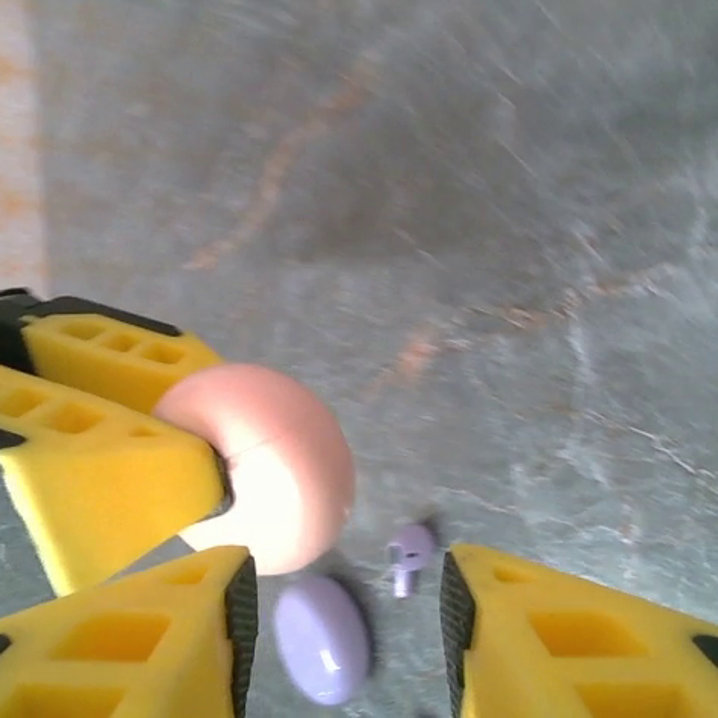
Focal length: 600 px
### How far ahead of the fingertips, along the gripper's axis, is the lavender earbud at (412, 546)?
79 millimeters

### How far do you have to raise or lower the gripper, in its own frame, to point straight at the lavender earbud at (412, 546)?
down by 72 millimeters

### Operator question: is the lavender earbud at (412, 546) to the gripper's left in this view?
no

